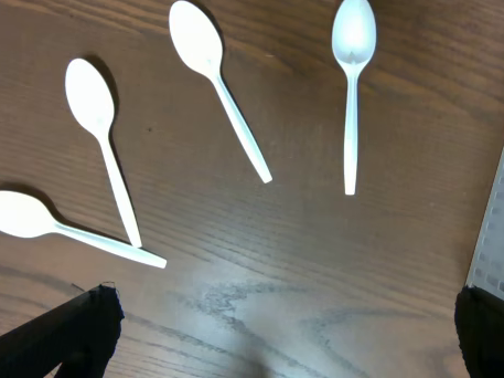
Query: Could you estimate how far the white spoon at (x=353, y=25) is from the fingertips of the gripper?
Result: Looks like 26.9 cm.
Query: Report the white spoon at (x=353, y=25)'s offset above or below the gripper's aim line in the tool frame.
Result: The gripper should go 5.6 cm up.
